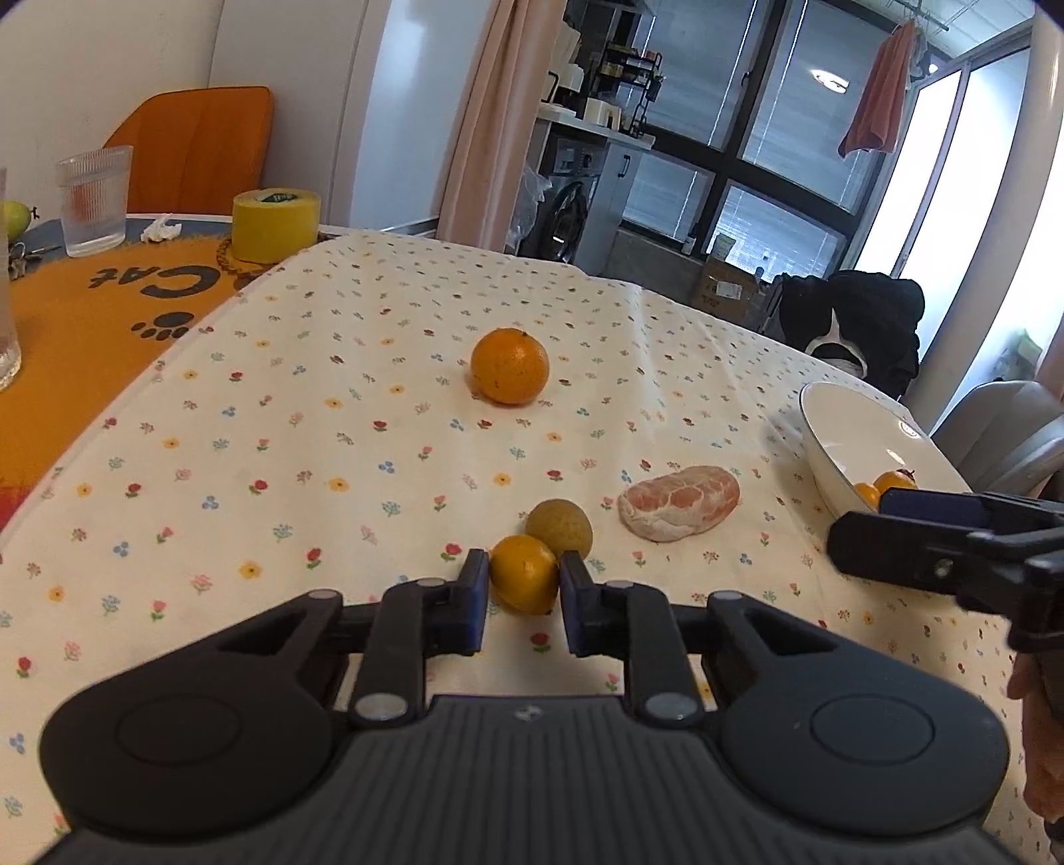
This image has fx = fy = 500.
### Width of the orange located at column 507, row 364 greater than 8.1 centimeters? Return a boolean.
false

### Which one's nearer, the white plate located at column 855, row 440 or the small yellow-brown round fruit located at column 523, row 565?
small yellow-brown round fruit

